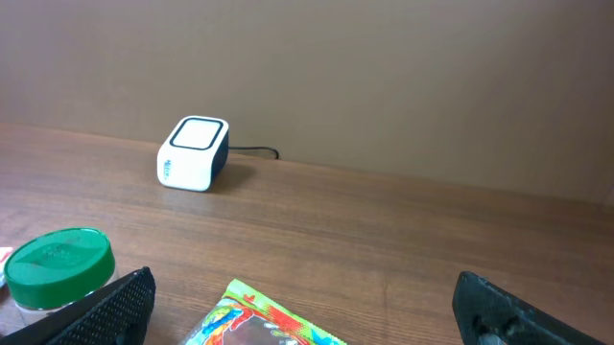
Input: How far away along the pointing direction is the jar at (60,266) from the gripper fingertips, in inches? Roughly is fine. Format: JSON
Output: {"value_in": 4}
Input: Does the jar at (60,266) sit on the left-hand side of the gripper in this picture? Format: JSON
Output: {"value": true}
